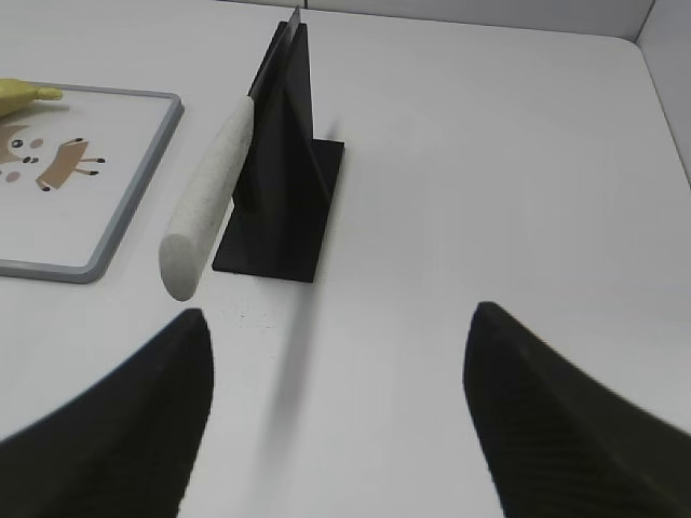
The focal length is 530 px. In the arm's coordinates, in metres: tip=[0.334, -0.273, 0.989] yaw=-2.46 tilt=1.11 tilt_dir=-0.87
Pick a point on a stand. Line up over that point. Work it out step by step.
Stand: pixel (283, 173)
Spot straight below the gripper: below the image
Gap right in the image ≈ -0.045 m
Gap up in the image ≈ 0.219 m
Image right, in the arm's axes = (cos(yaw), sin(yaw)) = (cos(-2.46), sin(-2.46)) = (-0.777, -0.630)
Image up, in the arm's axes = (-sin(yaw), cos(yaw)) = (0.630, -0.777)
Move = gap right × image right + gap up × image up = -0.045 × (-0.777, -0.630) + 0.219 × (0.630, -0.777) = (0.173, -0.142) m
Goal = tip + move = (0.334, -0.273) + (0.173, -0.142) = (0.507, -0.415) m
Length of the move = √(0.173² + (-0.142)²) = 0.224 m
Lined up before the move (within 0.02 m)? 0.224 ≥ 0.02, so no
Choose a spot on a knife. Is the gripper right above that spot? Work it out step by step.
Knife: pixel (206, 205)
Spot straight below the gripper: below the image
Gap right in the image ≈ -0.064 m
Gap up in the image ≈ 0.113 m
Image right, in the arm's axes = (cos(yaw), sin(yaw)) = (cos(-2.46), sin(-2.46)) = (-0.777, -0.630)
Image up, in the arm's axes = (-sin(yaw), cos(yaw)) = (0.630, -0.777)
Move = gap right × image right + gap up × image up = -0.064 × (-0.777, -0.630) + 0.113 × (0.630, -0.777) = (0.121, -0.047) m
Goal = tip + move = (0.334, -0.273) + (0.121, -0.047) = (0.455, -0.320) m
Length of the move = √(0.121² + (-0.047)²) = 0.130 m
Lined up (within 0.02 m)? 0.130 ≥ 0.02, so no
